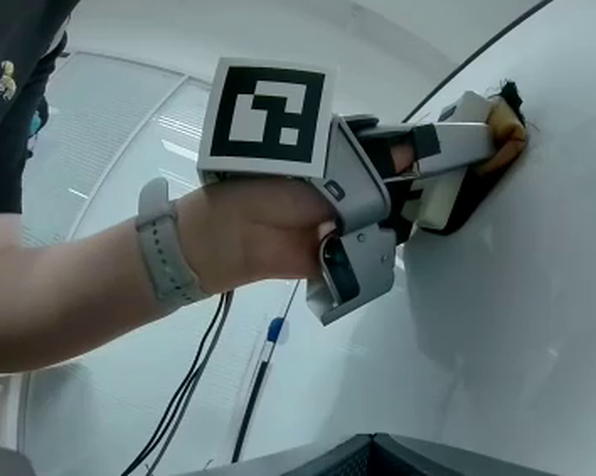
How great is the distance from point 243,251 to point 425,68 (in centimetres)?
220.7

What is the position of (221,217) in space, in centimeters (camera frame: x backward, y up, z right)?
(-15.8, 1.2, -4.5)

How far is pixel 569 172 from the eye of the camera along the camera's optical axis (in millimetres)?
87

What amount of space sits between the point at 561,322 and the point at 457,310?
6.6cm

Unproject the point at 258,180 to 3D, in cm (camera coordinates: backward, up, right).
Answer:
(-15.2, 3.2, -2.3)

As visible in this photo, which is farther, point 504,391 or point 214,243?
point 214,243

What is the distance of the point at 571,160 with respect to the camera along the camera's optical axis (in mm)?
88

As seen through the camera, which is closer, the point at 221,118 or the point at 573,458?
the point at 573,458

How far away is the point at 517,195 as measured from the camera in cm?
11.9

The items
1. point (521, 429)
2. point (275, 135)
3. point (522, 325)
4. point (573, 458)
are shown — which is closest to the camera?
point (573, 458)

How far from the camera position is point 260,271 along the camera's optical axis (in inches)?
6.34

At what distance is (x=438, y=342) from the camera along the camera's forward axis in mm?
125

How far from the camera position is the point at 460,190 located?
0.536ft

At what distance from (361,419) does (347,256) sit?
5.18 inches

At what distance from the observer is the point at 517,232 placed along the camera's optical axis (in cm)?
10.6

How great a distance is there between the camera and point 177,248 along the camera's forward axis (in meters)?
0.163

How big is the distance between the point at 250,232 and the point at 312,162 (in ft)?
0.180

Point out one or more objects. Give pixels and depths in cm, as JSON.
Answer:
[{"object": "eraser", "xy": [441, 197], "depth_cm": 16.5}]
